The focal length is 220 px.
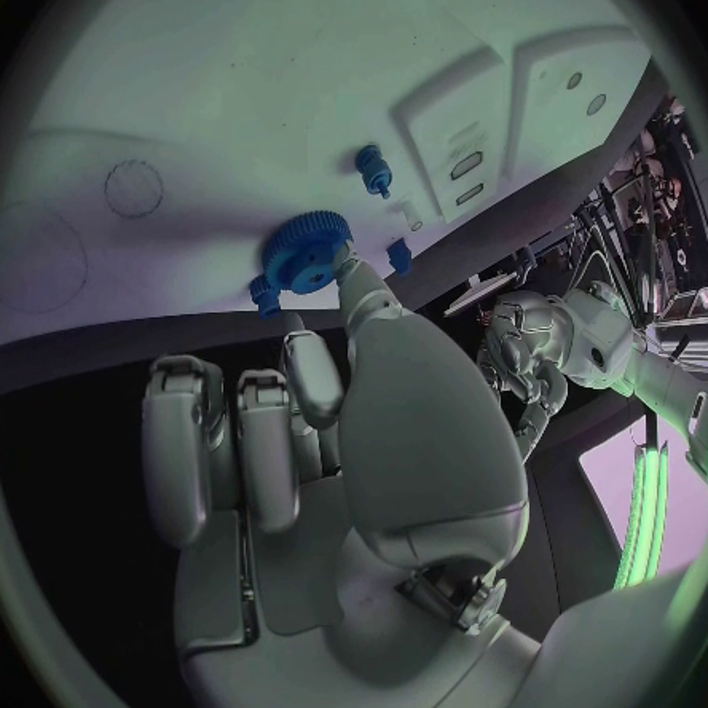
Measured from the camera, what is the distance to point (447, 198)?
13.2 cm

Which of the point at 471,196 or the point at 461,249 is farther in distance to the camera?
the point at 461,249

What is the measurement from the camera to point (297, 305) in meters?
0.22

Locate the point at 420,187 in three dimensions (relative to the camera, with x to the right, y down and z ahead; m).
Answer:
(0.044, -0.089, 0.123)

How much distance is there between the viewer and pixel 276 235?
4.27 inches

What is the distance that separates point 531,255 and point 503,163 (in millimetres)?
1289

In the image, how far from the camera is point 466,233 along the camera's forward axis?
23.3cm

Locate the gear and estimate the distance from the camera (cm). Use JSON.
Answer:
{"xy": [305, 252], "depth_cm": 11.6}

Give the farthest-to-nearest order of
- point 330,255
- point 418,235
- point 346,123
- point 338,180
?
point 418,235, point 330,255, point 338,180, point 346,123

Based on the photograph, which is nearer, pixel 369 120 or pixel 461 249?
pixel 369 120

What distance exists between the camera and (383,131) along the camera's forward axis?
0.252ft

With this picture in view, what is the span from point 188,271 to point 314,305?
15.3 cm

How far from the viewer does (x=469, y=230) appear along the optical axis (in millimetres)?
226

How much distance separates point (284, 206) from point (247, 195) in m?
0.02

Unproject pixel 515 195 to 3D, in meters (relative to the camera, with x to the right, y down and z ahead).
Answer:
(0.179, -0.140, 0.171)

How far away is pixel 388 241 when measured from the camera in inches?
7.04

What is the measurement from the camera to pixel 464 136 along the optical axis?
80mm

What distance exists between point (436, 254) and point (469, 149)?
17.8cm
